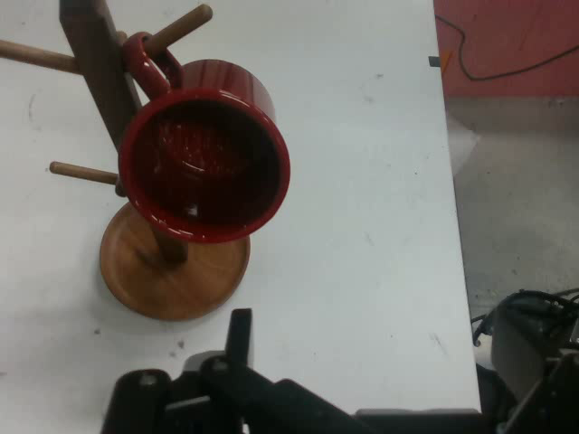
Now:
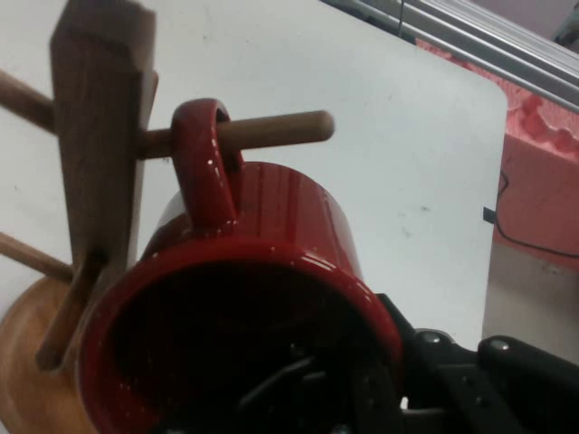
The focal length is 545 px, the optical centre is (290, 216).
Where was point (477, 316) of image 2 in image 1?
[441, 139]
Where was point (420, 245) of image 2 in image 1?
[382, 104]
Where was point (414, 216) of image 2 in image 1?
[371, 84]
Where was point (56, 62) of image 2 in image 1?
[65, 29]
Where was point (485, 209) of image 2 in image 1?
[430, 57]
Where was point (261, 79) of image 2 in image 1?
[218, 25]
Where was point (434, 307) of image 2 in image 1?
[405, 145]
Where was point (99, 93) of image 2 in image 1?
[89, 37]
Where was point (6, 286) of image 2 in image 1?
[95, 230]
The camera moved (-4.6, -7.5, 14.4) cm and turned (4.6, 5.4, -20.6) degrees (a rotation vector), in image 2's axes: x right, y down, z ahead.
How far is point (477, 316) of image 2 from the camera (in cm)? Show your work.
Same point in image 1: (441, 139)
Lens distortion: small
With the camera's turn undone = (441, 139) rotated by (-4.6, -5.4, 20.6) degrees = (397, 231)
Disparity in y = 231 − 316 = -85 px
Pixels from centre = 231 − 216 = 15 px
Depth = (focal length × move down − pixels from centre × move ahead) ÷ disparity = (545 × (-7.5) − 15 × 14.4) ÷ (-85) = (-4087.5 − 216) ÷ (-85) = -4303.5 ÷ (-85) = 50.6 cm
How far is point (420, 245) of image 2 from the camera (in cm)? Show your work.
Same point in image 1: (382, 104)
Lens distortion: small
With the camera's turn undone = (382, 104) rotated by (-4.6, -5.4, 20.6) degrees = (355, 179)
Disparity in y = 179 − 245 = -66 px
Pixels from centre = 179 − 216 = -37 px
Depth = (focal length × move down − pixels from centre × move ahead) ÷ disparity = (545 × (-7.5) − (-37) × 14.4) ÷ (-66) = (-4087.5 − (-532.8)) ÷ (-66) = -3554.7 ÷ (-66) = 53.9 cm
